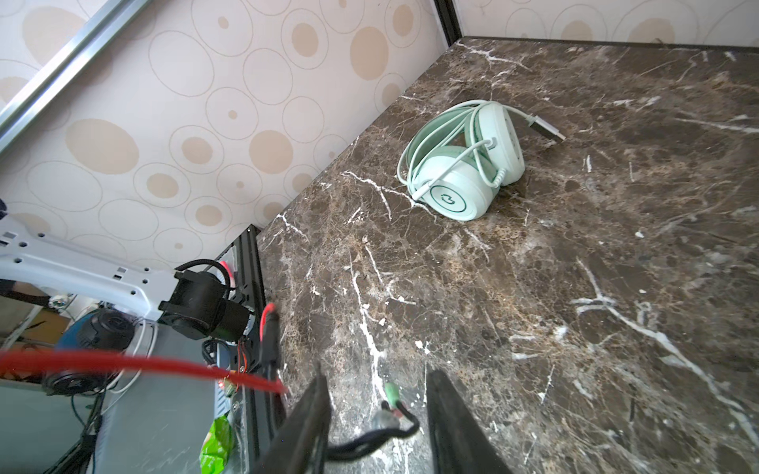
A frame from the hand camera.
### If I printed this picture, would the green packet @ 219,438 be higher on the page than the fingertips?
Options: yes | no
no

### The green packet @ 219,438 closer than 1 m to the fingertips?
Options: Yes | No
Yes

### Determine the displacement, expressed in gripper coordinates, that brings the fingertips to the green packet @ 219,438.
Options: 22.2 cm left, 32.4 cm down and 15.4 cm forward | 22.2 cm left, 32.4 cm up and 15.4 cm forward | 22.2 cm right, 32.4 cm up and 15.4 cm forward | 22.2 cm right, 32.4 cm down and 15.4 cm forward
22.2 cm left, 32.4 cm down and 15.4 cm forward

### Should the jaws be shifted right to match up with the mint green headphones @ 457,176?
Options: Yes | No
Yes

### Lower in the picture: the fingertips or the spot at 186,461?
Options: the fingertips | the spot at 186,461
the spot at 186,461

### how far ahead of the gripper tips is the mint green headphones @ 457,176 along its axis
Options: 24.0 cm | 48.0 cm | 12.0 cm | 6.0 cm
24.0 cm

